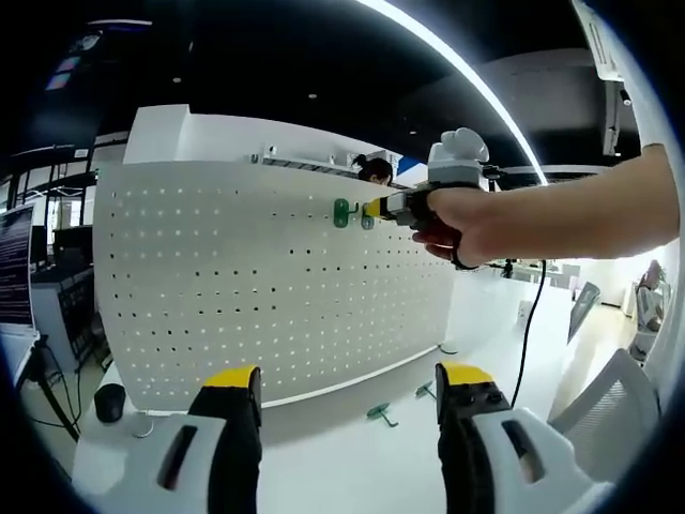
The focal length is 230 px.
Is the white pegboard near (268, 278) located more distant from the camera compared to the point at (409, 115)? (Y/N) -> N
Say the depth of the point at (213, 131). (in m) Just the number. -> 2.103
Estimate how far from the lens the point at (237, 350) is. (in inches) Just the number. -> 10.9
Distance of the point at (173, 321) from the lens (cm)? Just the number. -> 22.5
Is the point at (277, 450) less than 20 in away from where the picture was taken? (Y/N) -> Y
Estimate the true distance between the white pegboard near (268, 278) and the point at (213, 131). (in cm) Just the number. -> 288.2
